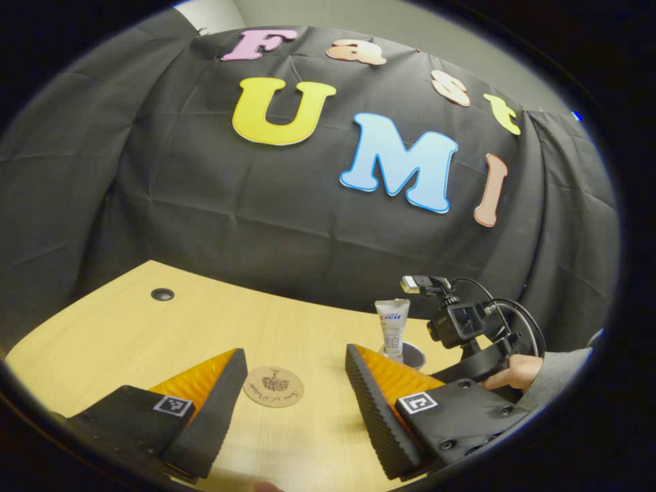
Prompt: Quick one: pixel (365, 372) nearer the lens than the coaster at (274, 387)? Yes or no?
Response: Yes.

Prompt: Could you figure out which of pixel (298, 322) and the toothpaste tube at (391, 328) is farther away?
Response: pixel (298, 322)

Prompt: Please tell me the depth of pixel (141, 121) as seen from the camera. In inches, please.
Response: 21.0

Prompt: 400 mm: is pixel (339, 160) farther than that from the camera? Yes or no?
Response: Yes.

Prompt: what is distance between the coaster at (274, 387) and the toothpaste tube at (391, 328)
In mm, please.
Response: 234

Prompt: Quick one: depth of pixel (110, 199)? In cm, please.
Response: 59.3

